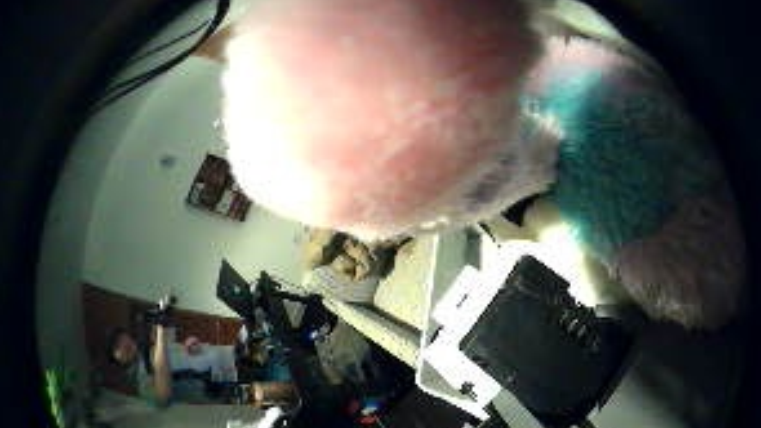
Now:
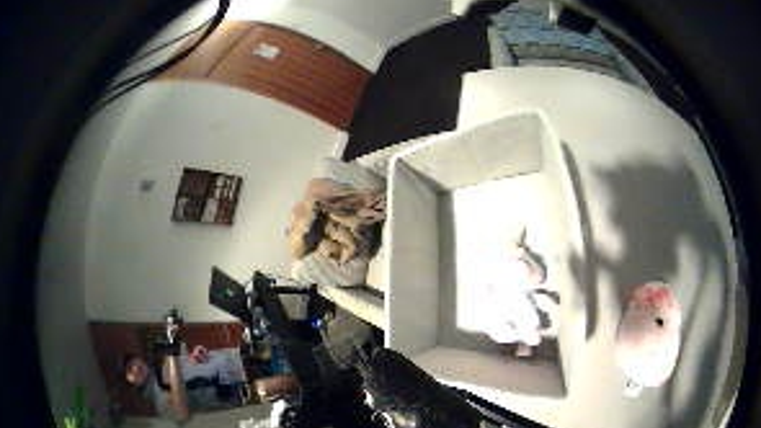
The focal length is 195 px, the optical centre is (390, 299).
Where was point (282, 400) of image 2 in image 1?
[277, 408]
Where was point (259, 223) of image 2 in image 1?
[271, 225]
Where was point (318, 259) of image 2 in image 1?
[331, 271]
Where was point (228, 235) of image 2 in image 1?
[238, 232]
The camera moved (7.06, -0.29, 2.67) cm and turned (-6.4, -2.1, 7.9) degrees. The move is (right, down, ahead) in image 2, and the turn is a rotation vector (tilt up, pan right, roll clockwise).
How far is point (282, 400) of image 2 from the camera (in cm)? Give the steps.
In image 1: (277, 408)
Lens distortion: too large to triangulate
Depth ≈ 61.3 cm
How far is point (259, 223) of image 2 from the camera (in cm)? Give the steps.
In image 1: (271, 225)
Lens distortion: too large to triangulate
Depth ≈ 180.5 cm
